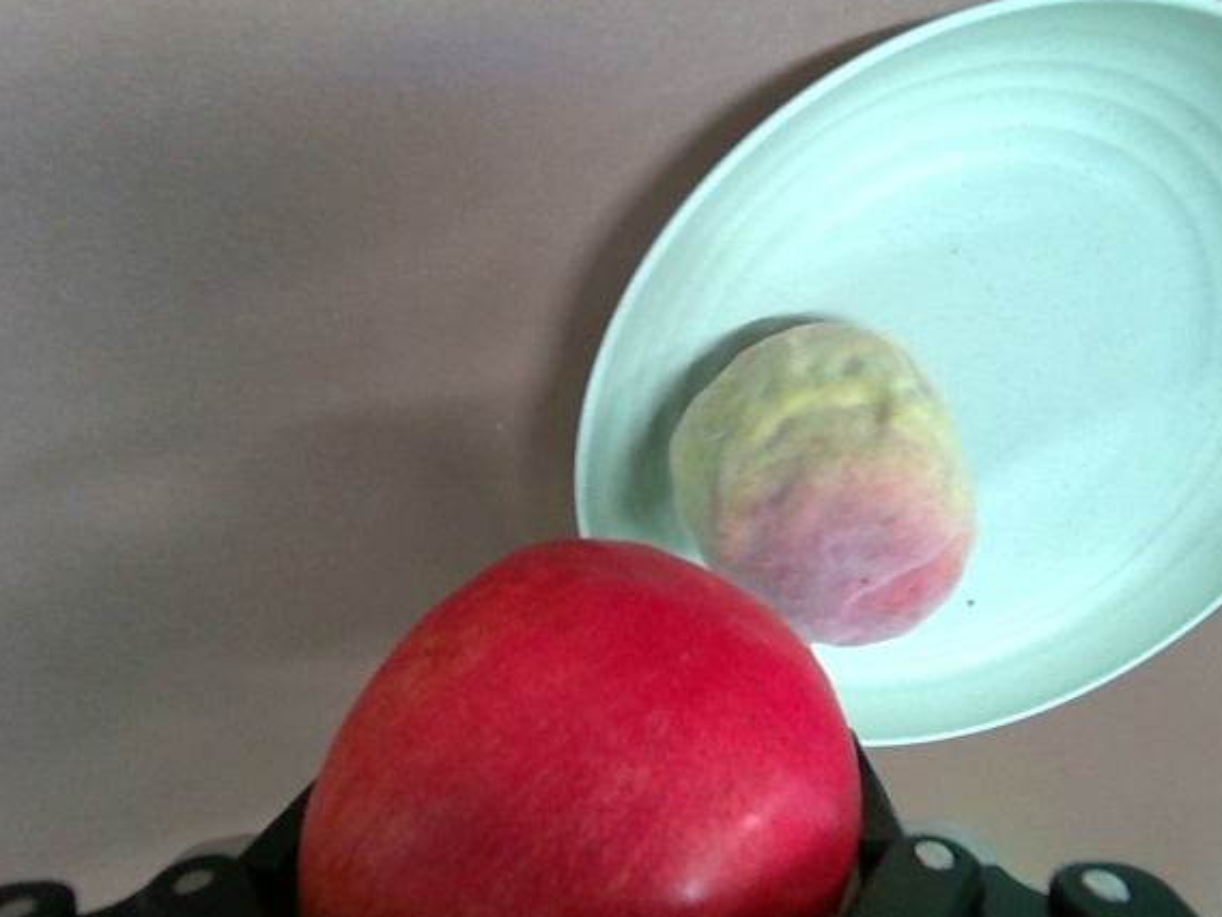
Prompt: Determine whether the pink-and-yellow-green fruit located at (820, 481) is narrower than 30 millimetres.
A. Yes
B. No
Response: B.

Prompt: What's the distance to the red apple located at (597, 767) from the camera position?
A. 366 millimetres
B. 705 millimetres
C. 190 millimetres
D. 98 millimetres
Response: D.

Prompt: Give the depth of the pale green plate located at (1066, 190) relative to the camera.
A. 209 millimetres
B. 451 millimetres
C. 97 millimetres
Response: A.

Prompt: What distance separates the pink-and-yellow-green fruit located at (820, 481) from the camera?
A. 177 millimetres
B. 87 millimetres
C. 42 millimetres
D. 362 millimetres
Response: A.

